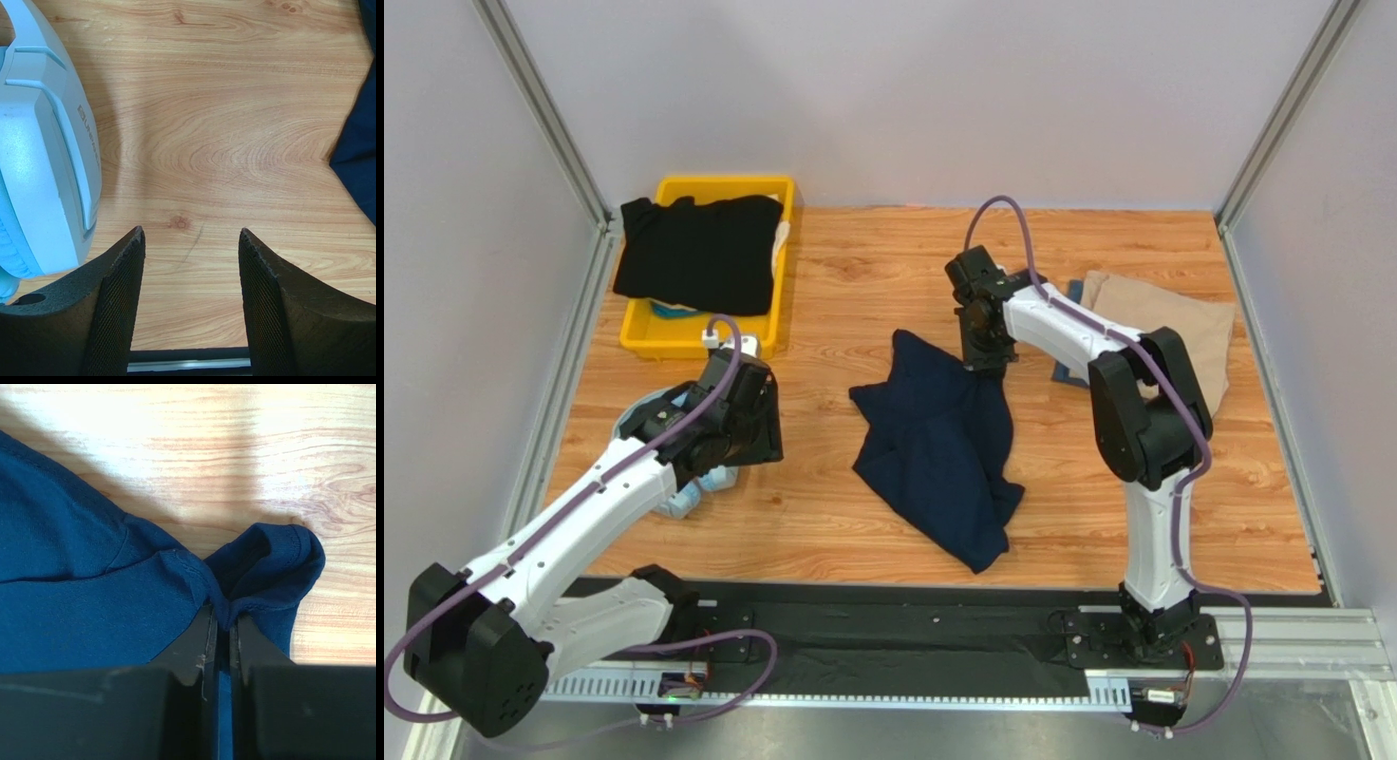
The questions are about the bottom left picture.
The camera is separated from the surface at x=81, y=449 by 139 mm.
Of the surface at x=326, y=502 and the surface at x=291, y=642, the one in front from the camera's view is the surface at x=326, y=502.
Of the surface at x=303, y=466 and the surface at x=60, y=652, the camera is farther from the surface at x=60, y=652.
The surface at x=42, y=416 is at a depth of 135 mm.
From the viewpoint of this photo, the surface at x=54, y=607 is 174 mm away.
